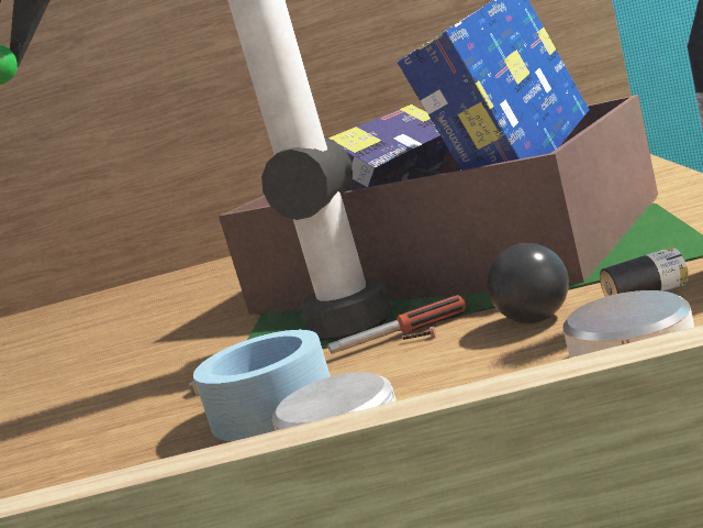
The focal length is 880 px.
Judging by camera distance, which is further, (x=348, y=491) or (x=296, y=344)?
(x=296, y=344)

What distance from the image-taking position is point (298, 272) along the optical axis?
0.958 m

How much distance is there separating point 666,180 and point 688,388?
81.7cm

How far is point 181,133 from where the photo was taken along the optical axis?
139.2 centimetres

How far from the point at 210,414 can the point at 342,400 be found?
0.449 feet

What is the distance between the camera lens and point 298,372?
2.152 ft

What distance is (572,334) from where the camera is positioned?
593 mm

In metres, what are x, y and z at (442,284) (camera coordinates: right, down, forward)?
(0.090, 0.020, 0.869)

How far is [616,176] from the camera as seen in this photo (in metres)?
0.906

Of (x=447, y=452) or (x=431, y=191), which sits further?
(x=431, y=191)

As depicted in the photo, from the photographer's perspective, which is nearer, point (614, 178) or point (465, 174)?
point (465, 174)

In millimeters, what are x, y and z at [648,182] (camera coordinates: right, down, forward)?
(340, -94, 1003)

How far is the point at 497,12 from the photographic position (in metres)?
0.877

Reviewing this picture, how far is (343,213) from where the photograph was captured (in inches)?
32.70

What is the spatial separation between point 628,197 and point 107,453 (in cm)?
58.6

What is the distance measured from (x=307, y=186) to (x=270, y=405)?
23.0 cm

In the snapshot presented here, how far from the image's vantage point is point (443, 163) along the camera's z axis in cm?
115.4

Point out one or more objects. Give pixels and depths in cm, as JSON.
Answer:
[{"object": "box", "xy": [495, 86], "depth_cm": 82.2}, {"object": "ball", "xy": [527, 283], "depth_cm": 69.7}, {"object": "battery", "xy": [646, 273], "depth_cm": 70.0}]
